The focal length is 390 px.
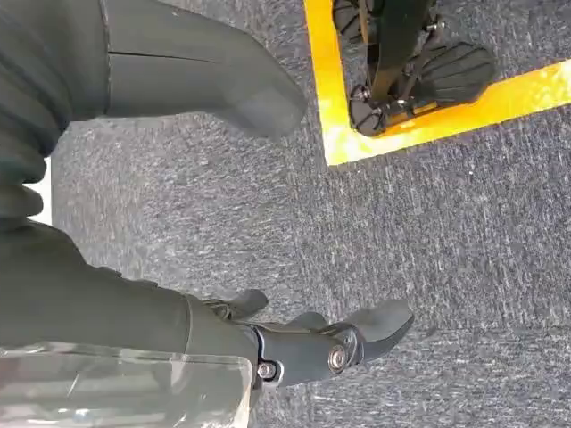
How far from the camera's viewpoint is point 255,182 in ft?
2.674

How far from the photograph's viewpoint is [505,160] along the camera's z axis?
0.540 m

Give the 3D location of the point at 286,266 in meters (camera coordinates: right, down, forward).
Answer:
(0.004, 0.104, 0.768)

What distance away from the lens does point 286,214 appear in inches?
30.23

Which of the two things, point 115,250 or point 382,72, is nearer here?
point 382,72

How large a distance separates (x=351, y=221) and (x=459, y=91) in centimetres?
27.2

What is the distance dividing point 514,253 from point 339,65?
1.425 ft

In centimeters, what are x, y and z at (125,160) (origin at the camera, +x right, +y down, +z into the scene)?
(-43.6, -14.8, 108.2)

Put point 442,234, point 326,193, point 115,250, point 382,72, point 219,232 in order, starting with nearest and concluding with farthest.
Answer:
point 382,72 → point 442,234 → point 326,193 → point 219,232 → point 115,250

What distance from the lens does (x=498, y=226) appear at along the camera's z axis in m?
0.546

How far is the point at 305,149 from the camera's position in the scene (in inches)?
29.26

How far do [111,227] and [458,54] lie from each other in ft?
3.212

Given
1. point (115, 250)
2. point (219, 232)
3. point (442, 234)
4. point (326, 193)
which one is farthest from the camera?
point (115, 250)

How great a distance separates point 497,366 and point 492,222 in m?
0.213

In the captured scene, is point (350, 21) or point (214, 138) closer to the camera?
point (350, 21)

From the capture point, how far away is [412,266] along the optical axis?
620 millimetres

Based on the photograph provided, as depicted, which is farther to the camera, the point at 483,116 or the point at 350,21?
the point at 350,21

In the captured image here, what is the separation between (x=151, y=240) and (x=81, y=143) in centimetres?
44.2

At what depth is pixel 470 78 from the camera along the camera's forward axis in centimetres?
55.8

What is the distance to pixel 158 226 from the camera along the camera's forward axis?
1.005m

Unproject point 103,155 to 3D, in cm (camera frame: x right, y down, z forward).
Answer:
(-52.2, -16.9, 114.4)

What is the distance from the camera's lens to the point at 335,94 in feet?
2.311

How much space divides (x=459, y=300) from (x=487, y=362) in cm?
9.8
